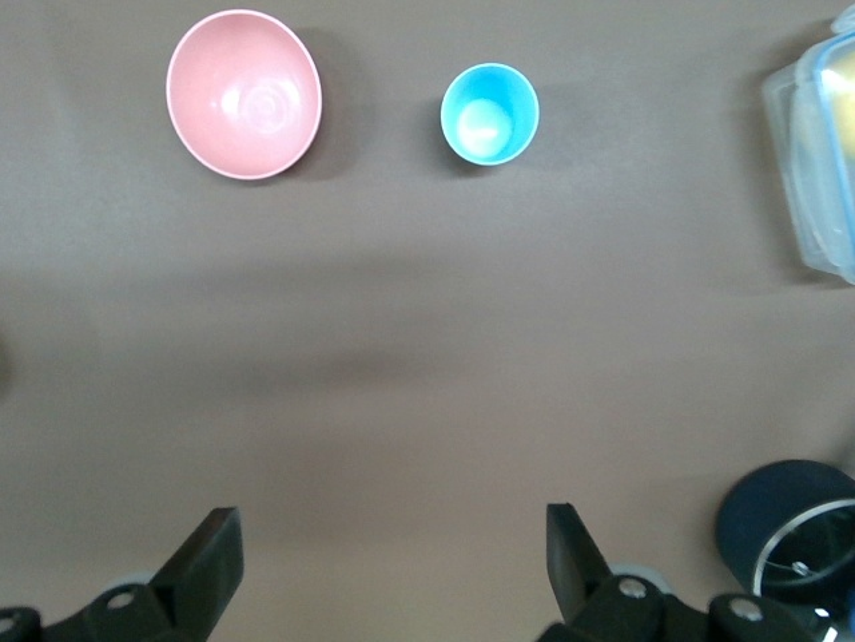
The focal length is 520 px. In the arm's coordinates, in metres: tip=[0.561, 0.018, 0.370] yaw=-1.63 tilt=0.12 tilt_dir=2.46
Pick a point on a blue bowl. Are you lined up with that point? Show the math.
Blue bowl: at (490, 110)
Spot straight below the gripper: (442, 302)
Error right in the picture ≈ 0.046 m
Error up in the picture ≈ 0.183 m
Picture right, in the arm's axes = (cos(yaw), sin(yaw)) = (cos(-1.63), sin(-1.63)) = (-0.059, -0.998)
Picture up, in the arm's axes = (-sin(yaw), cos(yaw)) = (0.998, -0.059)
Move = error right × picture right + error up × picture up = 0.046 × (-0.059, -0.998) + 0.183 × (0.998, -0.059) = (0.180, -0.057) m
Target = tip + move = (0.561, 0.018) + (0.180, -0.057) = (0.741, -0.039) m
Distance to move = √(0.180² + (-0.057)²) = 0.189 m
Lined up (within 0.02 m)? 0.189 ≥ 0.02, so no
